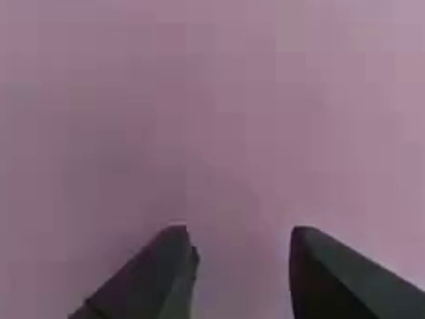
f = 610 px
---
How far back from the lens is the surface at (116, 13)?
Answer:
about 10.8 cm
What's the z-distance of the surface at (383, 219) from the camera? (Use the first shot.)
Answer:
about 12.1 cm
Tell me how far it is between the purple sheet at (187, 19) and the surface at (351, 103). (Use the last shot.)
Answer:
about 3.6 cm
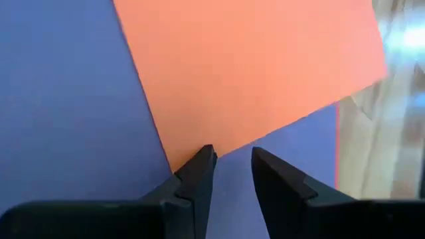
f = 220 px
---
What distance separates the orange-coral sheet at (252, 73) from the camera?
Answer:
about 11.8 cm
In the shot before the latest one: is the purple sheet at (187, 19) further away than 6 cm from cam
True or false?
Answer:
true
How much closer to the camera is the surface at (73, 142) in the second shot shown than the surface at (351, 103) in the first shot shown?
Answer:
2.9 cm
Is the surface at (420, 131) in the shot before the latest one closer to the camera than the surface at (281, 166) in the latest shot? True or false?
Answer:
false
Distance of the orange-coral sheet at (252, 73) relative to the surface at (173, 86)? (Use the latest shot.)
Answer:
about 4.4 cm
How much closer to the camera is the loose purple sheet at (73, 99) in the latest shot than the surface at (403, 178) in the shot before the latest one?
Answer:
3.2 cm
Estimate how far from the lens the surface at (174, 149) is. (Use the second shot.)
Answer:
about 10.5 cm
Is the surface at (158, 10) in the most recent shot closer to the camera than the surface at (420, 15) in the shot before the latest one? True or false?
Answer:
true
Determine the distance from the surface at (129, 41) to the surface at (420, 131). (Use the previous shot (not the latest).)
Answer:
about 6.0 cm
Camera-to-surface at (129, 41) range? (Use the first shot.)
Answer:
about 10.9 cm
